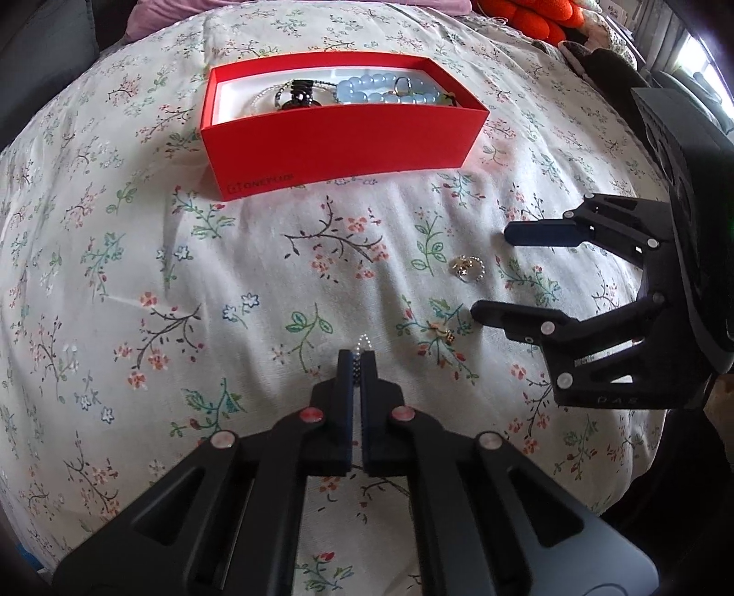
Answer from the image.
Prompt: Determine the distance from the flowered bedspread near 257,284 to the red box near 340,147. [cm] Round it.
Response: 9cm.

Prompt: Give me the range from the camera to the flowered bedspread near 257,284. [cm] Round it.
Response: 14cm.

Prompt: Quick check: how far is pixel 337,295 from pixel 285,295? [cm] Round it.
Response: 3cm.

Prompt: What distance is pixel 285,295 from the camera at? [cm] Round it.
Response: 14cm.

Prompt: Checking: how far is pixel 337,295 from my camera right now? [cm] Round it.
Response: 14cm.

